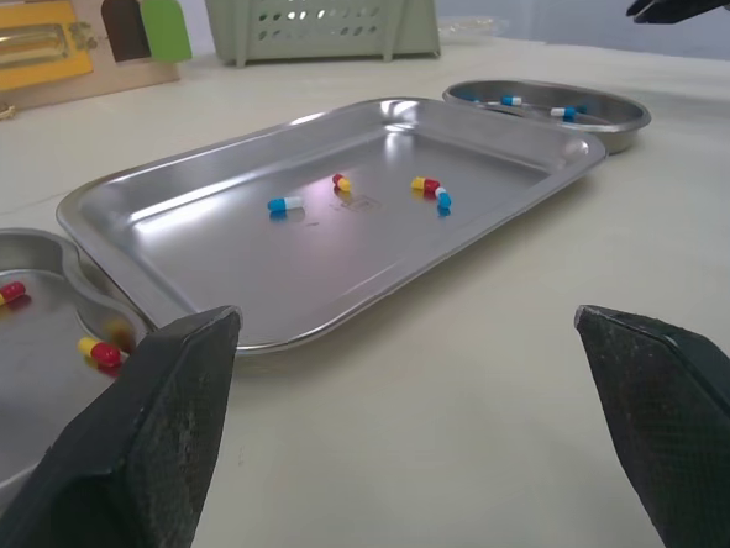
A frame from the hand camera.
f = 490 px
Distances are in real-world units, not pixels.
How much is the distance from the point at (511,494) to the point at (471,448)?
About 0.8in.
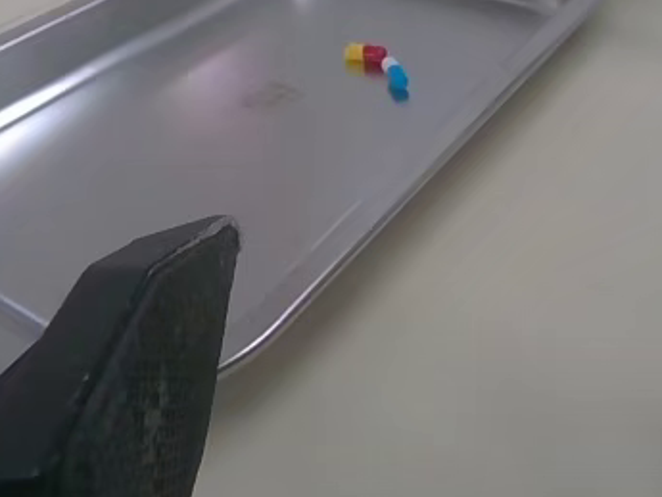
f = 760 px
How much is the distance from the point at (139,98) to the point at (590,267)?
About 7.8in.
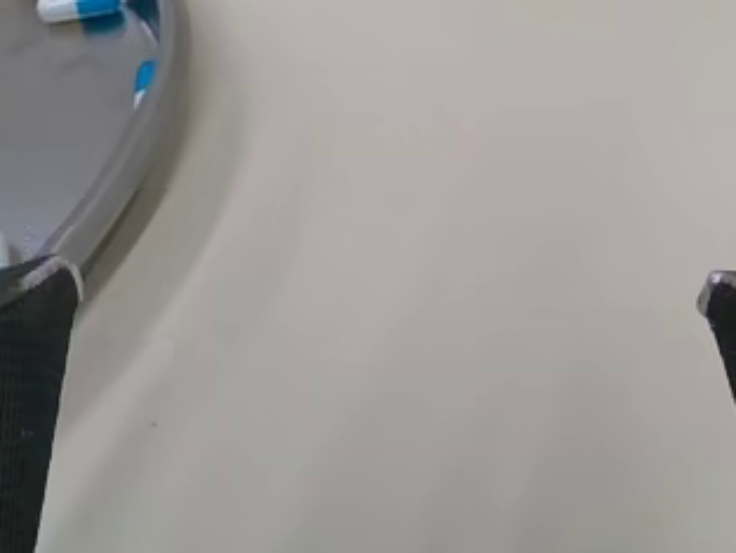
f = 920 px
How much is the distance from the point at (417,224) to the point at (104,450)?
About 3.1in.
